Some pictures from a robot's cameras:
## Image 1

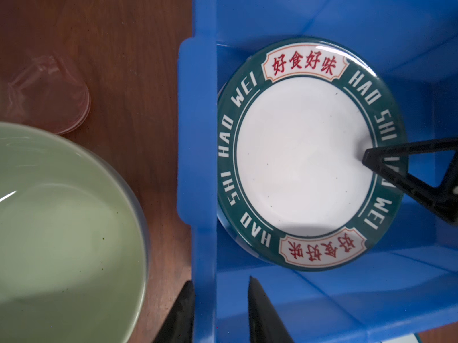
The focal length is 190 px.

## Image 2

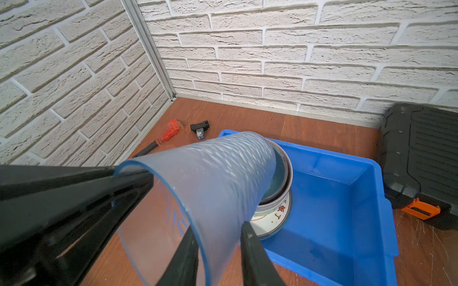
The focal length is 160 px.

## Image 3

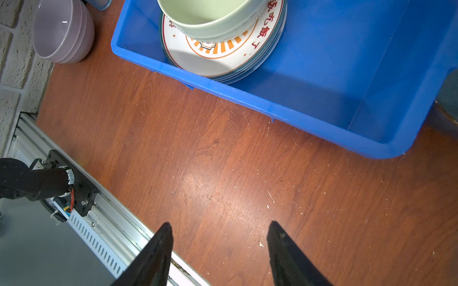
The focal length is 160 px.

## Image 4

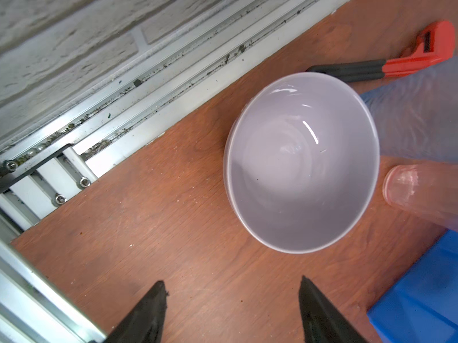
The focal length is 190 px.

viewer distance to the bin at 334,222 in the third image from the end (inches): 14.4
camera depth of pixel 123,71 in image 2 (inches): 24.8
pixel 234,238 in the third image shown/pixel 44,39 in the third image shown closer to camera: pixel 234,238 in the third image shown
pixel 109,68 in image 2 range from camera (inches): 22.8
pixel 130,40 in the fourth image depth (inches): 7.2
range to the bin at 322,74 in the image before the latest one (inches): 9.0
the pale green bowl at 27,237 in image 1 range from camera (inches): 5.9
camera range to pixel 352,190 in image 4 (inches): 8.2
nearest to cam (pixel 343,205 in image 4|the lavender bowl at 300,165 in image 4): pixel 343,205 in image 4
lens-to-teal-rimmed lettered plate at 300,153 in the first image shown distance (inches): 7.9
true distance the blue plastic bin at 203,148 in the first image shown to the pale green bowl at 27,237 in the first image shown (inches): 6.7
